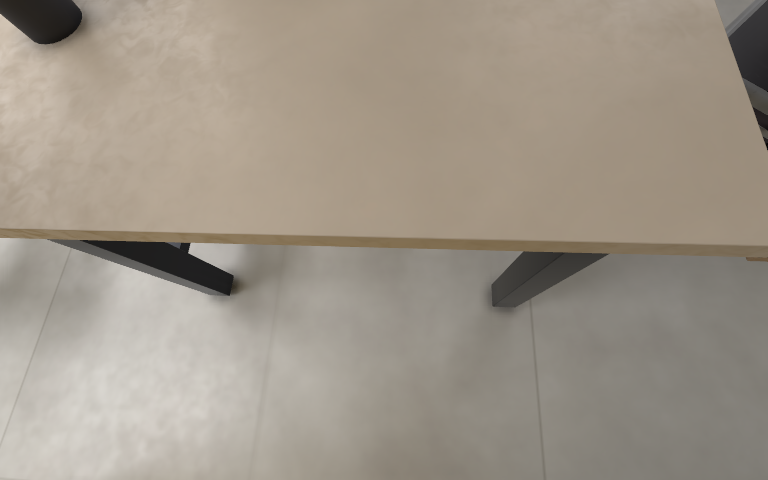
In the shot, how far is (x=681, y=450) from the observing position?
3.059 ft

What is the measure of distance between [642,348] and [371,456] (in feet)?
2.737

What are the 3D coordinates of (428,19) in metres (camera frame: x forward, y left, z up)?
(0.517, -0.065, 0.322)

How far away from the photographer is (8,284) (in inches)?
49.46

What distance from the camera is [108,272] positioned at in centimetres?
124.0

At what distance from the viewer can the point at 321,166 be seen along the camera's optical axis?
17.66 inches

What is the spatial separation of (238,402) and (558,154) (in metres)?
1.083

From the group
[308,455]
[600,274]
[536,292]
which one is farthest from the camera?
[600,274]

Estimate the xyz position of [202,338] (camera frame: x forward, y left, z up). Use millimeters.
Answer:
(1135, 583, -316)

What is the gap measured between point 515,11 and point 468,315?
81.3 cm

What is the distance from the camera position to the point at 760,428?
934mm

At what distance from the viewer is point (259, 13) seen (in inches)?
21.65

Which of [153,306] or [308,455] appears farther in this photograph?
[153,306]

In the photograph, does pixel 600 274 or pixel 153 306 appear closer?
pixel 600 274

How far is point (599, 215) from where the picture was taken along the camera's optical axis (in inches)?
15.65

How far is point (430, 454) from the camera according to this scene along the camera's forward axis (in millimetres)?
976

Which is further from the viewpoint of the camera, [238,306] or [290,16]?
[238,306]

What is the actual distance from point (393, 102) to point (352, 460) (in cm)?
95.6

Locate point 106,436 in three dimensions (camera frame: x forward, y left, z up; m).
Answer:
(1.061, 0.832, -0.589)

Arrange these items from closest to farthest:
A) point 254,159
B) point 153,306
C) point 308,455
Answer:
point 254,159, point 308,455, point 153,306

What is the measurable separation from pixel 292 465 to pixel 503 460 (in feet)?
1.914

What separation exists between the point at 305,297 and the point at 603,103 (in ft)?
3.133

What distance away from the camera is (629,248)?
400 millimetres
